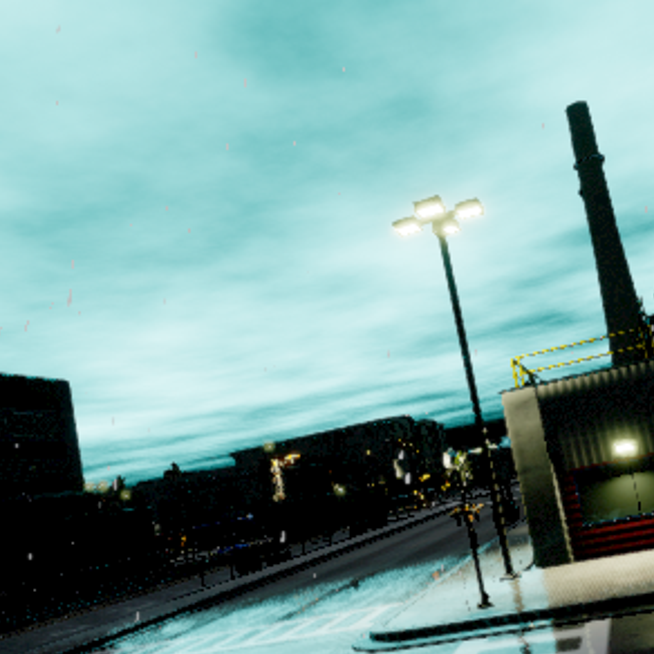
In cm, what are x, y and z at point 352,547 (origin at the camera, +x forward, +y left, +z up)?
(4357, -174, -1384)

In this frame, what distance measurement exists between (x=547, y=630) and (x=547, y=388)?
25.9 ft

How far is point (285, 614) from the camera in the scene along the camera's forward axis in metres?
21.9

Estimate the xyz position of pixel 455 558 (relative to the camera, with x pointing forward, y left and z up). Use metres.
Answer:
(26.74, -5.07, -9.14)

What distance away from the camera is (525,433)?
18.7 metres

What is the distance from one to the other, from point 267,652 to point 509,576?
621cm

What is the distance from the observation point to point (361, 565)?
32150mm

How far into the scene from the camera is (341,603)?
71.0ft

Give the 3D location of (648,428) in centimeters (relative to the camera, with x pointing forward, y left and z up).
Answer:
(1757, -850, -271)

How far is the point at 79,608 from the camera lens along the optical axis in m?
38.1

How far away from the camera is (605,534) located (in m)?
17.6

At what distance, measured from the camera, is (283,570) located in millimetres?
35486

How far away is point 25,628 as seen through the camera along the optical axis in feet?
113

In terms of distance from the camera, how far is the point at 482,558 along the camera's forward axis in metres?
22.8
